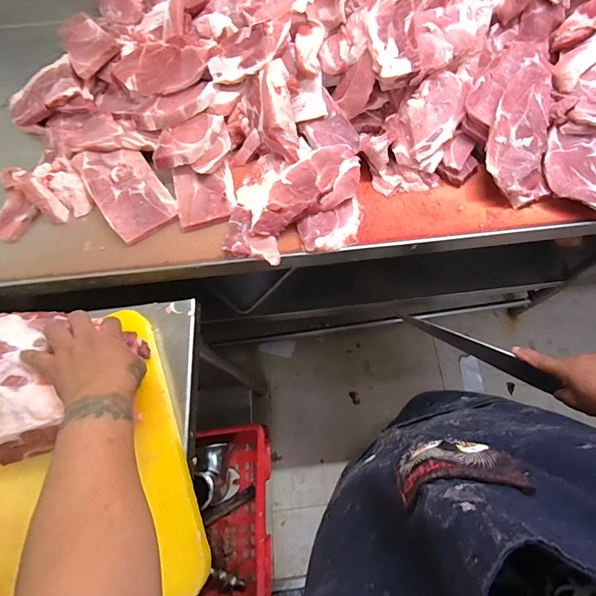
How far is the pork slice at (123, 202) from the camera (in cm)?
67.0
